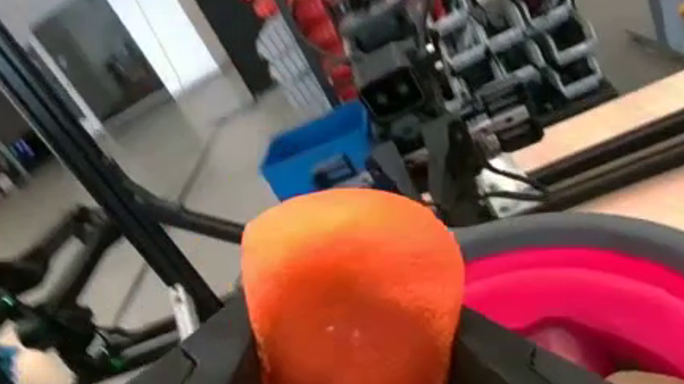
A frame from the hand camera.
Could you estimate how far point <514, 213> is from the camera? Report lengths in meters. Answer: roughly 0.626 m
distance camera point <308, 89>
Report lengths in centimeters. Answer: roughly 284.1 cm
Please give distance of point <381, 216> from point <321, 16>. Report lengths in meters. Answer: roughly 2.563 m
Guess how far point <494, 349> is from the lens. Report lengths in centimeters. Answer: roughly 7.5 cm
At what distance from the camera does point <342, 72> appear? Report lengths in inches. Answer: roughly 104.2 in
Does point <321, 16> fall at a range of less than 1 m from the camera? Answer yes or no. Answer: no
